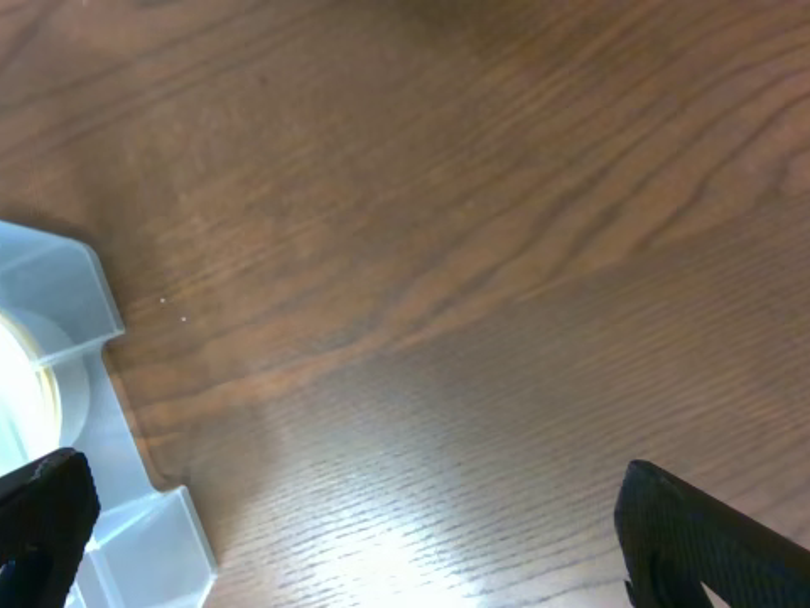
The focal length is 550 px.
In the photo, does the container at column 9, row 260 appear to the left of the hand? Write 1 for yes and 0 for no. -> 1
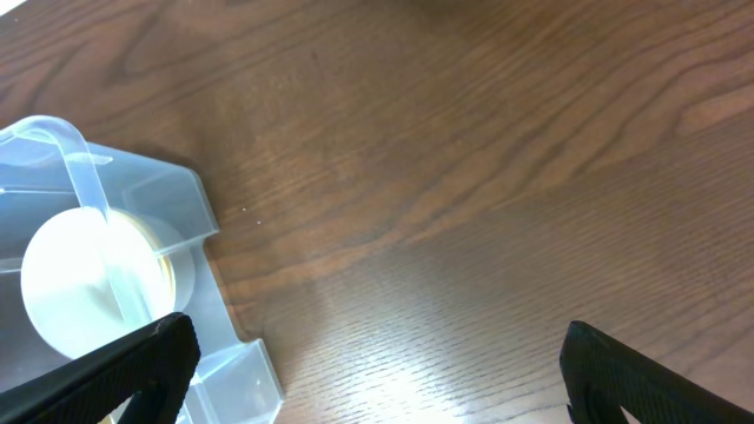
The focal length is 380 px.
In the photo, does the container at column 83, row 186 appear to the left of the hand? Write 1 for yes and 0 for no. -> 1
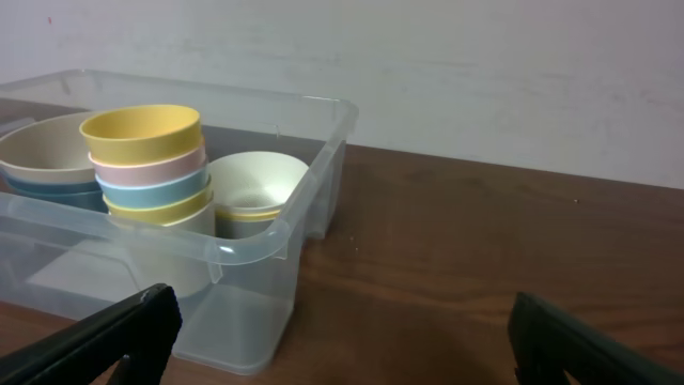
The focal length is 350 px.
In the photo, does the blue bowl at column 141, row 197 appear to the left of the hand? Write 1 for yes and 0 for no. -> 1
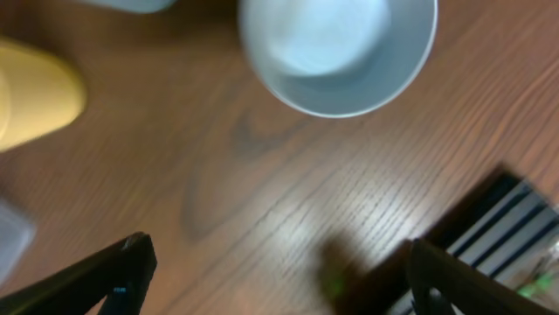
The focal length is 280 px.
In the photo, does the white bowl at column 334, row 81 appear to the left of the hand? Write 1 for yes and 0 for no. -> 0
